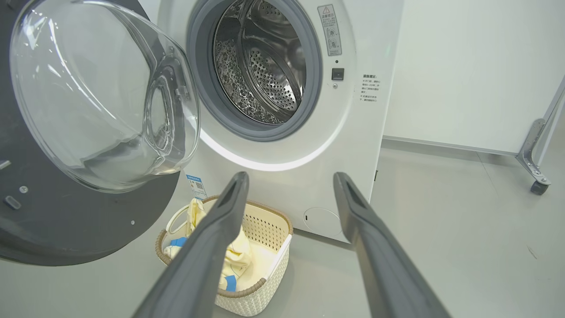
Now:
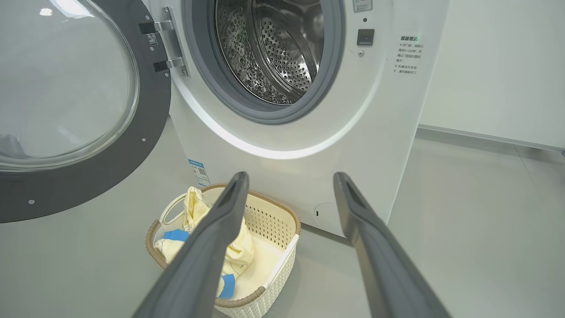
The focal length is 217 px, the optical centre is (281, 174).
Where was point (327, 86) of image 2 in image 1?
[310, 110]
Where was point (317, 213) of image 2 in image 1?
[306, 217]
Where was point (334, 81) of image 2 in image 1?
[315, 106]
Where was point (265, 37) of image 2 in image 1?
[254, 64]
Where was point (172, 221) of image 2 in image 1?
[177, 231]
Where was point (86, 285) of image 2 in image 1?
[92, 295]
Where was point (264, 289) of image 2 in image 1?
[264, 281]
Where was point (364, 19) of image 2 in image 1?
[336, 61]
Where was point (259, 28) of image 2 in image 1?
[248, 56]
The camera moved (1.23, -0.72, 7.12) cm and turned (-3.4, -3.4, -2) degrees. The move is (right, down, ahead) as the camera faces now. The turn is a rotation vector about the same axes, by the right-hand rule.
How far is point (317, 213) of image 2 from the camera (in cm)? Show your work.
In image 1: (306, 217)
Lens distortion: small
Corrected for the turn = (306, 217) rotated by (3.4, 3.4, 2) degrees = (318, 205)
Shift in y = 205 - 213 = -8 px, too small to triangulate
Depth by eye ≈ 52.0 cm
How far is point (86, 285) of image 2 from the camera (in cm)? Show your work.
In image 1: (92, 295)
Lens distortion: too large to triangulate
Depth by eye ≈ 50.2 cm
